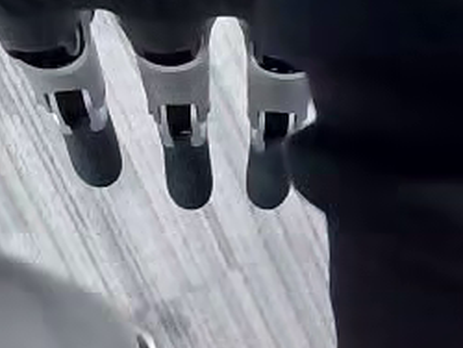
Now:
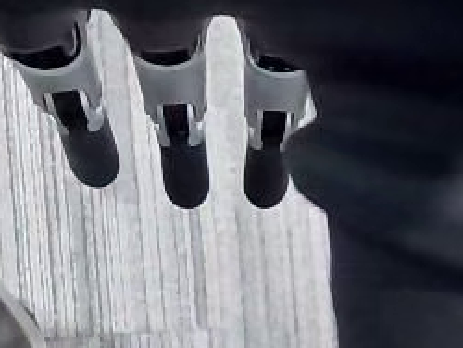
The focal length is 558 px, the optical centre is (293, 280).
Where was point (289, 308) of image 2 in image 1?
[301, 224]
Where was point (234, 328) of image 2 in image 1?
[259, 260]
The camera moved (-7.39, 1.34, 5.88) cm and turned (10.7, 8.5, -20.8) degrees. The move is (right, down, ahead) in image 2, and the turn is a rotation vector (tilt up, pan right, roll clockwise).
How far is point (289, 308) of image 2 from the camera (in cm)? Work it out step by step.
Match in image 1: (301, 224)
Lens distortion: small
With the camera's turn undone = (301, 224) rotated by (-10.7, -8.5, 20.8) degrees = (220, 318)
Shift in x = 220 − 289 = -69 px
Pixels from centre = 220 − 293 = -73 px
Depth = (focal length × move right − pixels from centre × move ahead) / shift = (558 × (-7.39) − (-73) × 5.88) / (-69) = (-4123.62 − (-429.24)) / (-69) = -3694.38 / (-69) = 53.5 cm
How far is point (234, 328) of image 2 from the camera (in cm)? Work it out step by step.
Match in image 1: (259, 260)
Lens distortion: small
With the camera's turn undone = (259, 260) rotated by (-10.7, -8.5, 20.8) degrees = (166, 337)
Shift in x = 166 − 234 = -68 px
Pixels from centre = 166 − 293 = -127 px
Depth = (focal length × move right − pixels from centre × move ahead) / shift = (558 × (-7.39) − (-127) × 5.88) / (-68) = (-4123.62 − (-746.76)) / (-68) = -3376.86 / (-68) = 49.7 cm
